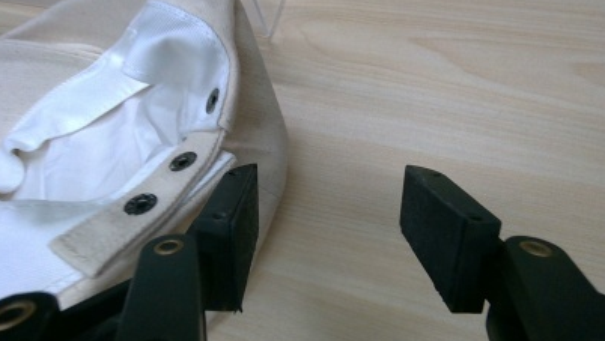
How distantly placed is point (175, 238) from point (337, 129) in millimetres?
130

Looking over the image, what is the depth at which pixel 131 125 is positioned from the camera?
8.00 inches

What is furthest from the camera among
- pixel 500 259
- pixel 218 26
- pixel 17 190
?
pixel 17 190

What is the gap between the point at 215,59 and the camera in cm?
10.8

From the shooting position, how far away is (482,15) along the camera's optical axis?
189 mm

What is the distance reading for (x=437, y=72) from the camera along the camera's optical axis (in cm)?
18.4

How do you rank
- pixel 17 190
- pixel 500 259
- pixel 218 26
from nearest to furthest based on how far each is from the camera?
pixel 500 259 < pixel 218 26 < pixel 17 190

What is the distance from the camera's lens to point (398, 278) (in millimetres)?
161

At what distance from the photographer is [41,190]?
0.202 meters

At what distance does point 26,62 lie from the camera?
20.2cm

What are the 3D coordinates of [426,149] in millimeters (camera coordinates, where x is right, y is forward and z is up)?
(66, 175, 11)

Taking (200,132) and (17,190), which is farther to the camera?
(17,190)

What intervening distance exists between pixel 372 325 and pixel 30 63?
253mm

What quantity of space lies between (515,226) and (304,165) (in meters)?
0.110

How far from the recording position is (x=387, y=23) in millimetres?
197

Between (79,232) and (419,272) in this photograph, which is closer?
(79,232)

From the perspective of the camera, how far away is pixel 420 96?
0.182m

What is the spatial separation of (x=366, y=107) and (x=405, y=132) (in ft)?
0.086

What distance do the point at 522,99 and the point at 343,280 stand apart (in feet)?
0.441

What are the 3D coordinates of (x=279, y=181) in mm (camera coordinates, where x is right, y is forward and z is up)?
(-11, 156, -5)

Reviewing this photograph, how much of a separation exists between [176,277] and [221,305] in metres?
0.021

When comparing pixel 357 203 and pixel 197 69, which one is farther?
pixel 357 203

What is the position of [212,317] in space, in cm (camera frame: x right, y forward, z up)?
(-4.6, 16.8, -7.6)
